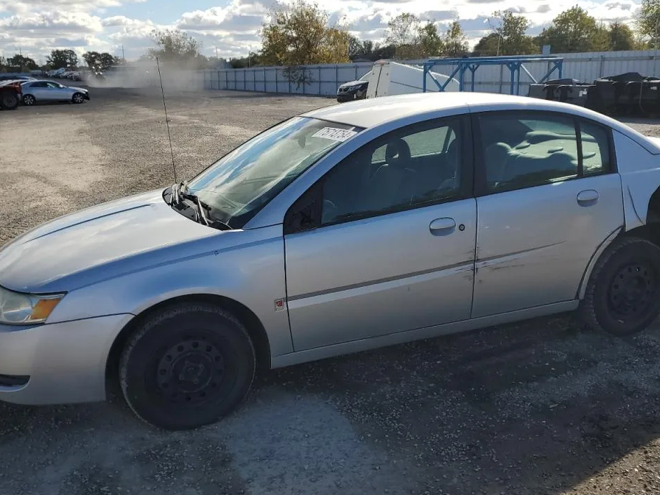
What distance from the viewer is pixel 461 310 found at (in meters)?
3.83

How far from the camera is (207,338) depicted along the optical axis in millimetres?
3319

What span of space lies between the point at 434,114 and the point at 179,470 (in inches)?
97.0

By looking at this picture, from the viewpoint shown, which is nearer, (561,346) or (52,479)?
(52,479)

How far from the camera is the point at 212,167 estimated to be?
4534 millimetres

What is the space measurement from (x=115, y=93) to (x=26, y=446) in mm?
55470

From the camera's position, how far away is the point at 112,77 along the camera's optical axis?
6831 cm

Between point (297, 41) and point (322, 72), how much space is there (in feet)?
45.7

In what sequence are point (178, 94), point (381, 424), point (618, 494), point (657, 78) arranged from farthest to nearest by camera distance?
1. point (178, 94)
2. point (657, 78)
3. point (381, 424)
4. point (618, 494)

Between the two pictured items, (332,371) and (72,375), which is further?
(332,371)

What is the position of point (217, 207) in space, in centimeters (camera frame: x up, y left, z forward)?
(23, 66, 374)

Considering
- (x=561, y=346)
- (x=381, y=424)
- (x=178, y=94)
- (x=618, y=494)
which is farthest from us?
(x=178, y=94)

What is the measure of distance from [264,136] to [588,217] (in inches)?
88.8

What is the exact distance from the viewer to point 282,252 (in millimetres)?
3362

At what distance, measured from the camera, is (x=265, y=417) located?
354cm

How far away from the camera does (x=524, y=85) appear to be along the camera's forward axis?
29596 mm

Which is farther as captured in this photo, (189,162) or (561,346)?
(189,162)

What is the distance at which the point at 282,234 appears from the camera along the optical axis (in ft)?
11.1

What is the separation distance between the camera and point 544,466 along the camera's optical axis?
3073 millimetres

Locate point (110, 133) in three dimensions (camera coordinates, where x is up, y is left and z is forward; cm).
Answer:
(344, 662, 1917)

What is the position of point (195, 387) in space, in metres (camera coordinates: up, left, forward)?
(-0.75, 0.71, 3.37)

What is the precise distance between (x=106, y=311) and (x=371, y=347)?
150cm

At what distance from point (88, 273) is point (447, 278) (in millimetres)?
1976
